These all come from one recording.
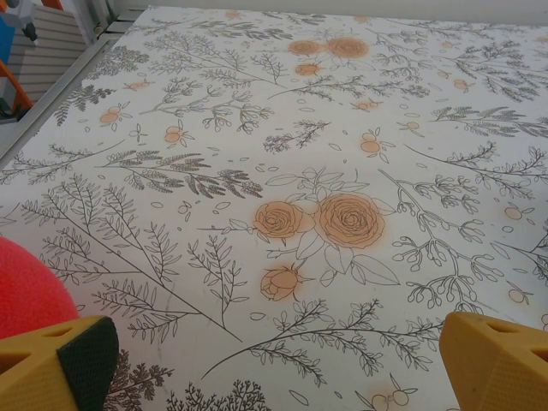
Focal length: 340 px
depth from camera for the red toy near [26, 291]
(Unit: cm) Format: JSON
{"answer_cm": 10.9}
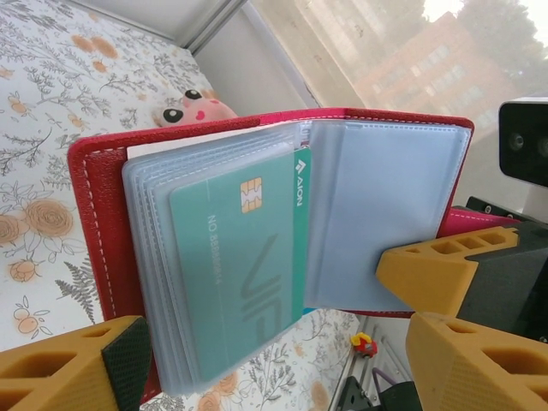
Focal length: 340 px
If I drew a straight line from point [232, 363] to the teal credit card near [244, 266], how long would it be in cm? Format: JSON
{"answer_cm": 4.0}
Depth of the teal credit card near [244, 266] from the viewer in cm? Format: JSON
{"answer_cm": 12.1}
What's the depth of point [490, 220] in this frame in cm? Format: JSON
{"answer_cm": 16.6}
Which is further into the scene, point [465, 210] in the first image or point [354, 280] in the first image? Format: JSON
{"answer": "point [465, 210] in the first image"}
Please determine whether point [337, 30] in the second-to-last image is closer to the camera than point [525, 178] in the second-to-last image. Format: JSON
{"answer": false}
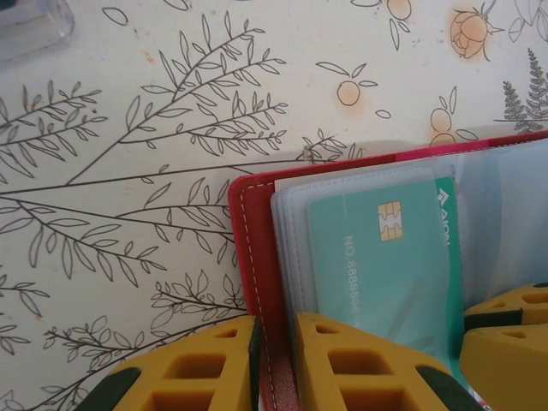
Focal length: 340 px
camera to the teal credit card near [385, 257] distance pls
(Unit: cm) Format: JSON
{"answer_cm": 10.1}
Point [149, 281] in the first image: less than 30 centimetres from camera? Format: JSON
{"answer": true}
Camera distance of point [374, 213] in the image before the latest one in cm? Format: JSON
{"answer_cm": 14.9}
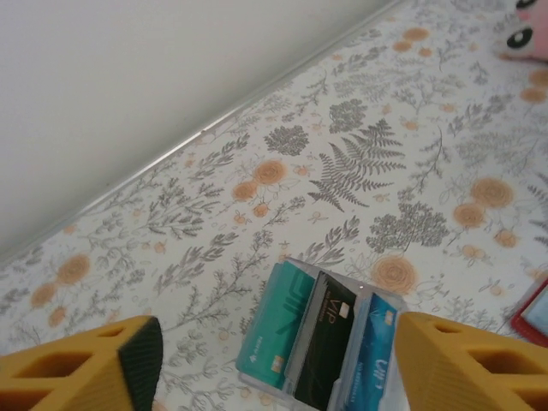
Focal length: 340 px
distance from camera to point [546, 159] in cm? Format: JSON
{"answer_cm": 37.3}
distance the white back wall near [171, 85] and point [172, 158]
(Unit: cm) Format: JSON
{"answer_cm": 10.6}
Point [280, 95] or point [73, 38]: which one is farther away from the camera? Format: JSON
{"answer": "point [280, 95]"}
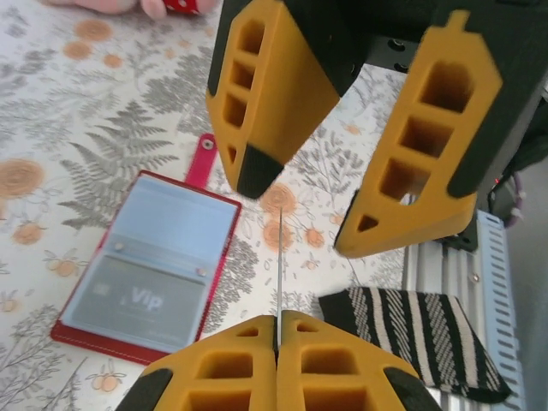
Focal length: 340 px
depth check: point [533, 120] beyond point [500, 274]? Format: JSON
{"answer": false}
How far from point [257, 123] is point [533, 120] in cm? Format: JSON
{"answer_cm": 30.0}
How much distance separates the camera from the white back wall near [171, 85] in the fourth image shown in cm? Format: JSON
{"answer_cm": 48.7}
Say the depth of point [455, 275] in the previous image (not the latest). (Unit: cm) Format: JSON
{"answer_cm": 31.8}
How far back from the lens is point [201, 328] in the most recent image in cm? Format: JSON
{"answer_cm": 26.8}
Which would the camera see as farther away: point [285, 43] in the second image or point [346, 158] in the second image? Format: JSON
{"answer": "point [285, 43] in the second image"}
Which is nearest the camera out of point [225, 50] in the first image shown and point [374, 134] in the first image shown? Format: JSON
{"answer": "point [374, 134] in the first image shown"}
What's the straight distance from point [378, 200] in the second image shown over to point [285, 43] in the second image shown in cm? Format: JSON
{"answer_cm": 72.5}
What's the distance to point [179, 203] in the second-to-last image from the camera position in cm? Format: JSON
{"answer_cm": 43.0}
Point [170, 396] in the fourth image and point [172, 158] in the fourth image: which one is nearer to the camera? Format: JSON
{"answer": "point [170, 396] in the fourth image"}
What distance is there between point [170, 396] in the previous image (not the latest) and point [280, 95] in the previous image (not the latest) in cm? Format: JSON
{"answer_cm": 42.0}
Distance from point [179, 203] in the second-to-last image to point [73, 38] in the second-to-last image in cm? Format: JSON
{"answer_cm": 22.1}
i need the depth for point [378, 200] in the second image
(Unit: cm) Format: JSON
{"answer_cm": 14.7}
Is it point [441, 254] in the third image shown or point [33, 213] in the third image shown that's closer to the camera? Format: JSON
{"answer": "point [33, 213] in the third image shown"}
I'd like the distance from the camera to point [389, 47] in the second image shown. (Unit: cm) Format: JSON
{"answer_cm": 67.7}
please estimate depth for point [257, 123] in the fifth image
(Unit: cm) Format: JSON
{"answer_cm": 11.0}
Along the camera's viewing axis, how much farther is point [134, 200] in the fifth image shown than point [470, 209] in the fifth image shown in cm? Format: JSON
{"answer_cm": 22.4}
